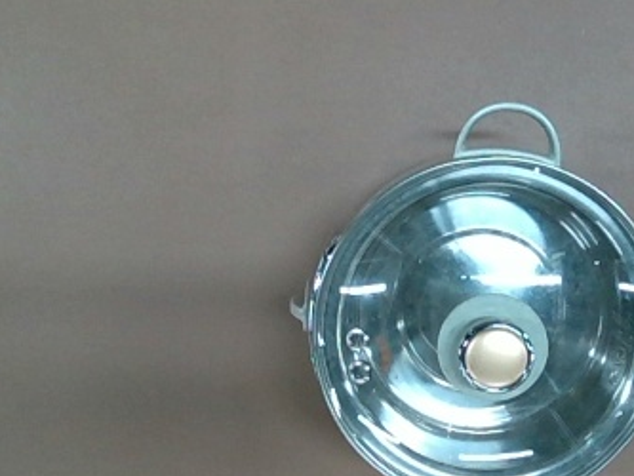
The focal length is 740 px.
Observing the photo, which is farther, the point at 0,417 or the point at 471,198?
the point at 0,417

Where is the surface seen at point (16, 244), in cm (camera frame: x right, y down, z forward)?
(-25.2, 0.8, 67.0)

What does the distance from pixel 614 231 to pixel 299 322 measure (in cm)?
27.7

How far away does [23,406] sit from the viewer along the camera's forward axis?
2.231 ft

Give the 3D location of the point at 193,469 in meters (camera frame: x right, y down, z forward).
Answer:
(-0.109, 0.206, 0.660)

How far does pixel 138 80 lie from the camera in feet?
2.107

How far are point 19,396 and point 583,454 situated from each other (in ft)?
1.590

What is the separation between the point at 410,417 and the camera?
52.9 cm

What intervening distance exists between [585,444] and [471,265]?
15.7 centimetres

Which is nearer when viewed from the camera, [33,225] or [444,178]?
[444,178]

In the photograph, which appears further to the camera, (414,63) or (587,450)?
(414,63)

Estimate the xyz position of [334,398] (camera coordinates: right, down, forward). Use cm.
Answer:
(1.2, 11.3, 51.5)

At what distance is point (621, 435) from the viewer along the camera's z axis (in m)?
0.482

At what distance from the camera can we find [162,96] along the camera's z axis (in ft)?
2.099

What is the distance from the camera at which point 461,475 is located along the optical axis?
500 mm

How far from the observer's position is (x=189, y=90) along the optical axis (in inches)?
25.04

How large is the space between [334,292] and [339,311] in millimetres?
14

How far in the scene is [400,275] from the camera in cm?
54.3

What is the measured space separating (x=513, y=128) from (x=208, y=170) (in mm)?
254

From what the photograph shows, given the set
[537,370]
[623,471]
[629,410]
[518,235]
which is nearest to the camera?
[537,370]

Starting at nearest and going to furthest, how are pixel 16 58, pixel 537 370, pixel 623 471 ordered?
pixel 537 370 → pixel 623 471 → pixel 16 58

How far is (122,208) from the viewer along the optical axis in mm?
653

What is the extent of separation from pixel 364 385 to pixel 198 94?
0.279 metres
